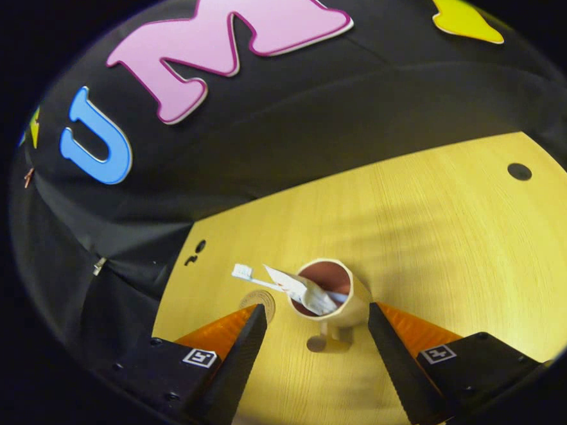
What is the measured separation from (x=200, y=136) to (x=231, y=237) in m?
0.320

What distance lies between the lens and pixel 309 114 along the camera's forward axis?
30.8 centimetres

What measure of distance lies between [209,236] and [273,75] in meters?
0.552

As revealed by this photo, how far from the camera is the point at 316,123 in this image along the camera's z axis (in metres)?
0.324

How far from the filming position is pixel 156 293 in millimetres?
831

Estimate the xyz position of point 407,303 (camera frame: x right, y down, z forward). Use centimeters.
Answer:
(15.8, 13.8, 21.2)

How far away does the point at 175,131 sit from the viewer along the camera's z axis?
337mm

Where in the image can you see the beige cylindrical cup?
(344, 300)

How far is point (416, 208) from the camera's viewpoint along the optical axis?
297mm

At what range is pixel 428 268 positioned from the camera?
22.4 centimetres

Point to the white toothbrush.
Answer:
(243,273)

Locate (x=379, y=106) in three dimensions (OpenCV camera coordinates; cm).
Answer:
(15.0, -20.1, 27.3)

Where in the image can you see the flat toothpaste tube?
(302, 291)

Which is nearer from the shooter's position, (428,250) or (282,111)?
(428,250)

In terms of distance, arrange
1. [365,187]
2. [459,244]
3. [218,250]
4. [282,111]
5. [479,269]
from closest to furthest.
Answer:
[479,269], [459,244], [282,111], [365,187], [218,250]

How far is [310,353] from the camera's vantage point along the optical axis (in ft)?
0.777

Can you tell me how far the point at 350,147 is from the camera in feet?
1.221

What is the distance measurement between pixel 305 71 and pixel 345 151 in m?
0.201

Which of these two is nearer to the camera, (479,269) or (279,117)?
(479,269)

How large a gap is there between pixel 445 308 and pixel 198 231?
29.35 inches
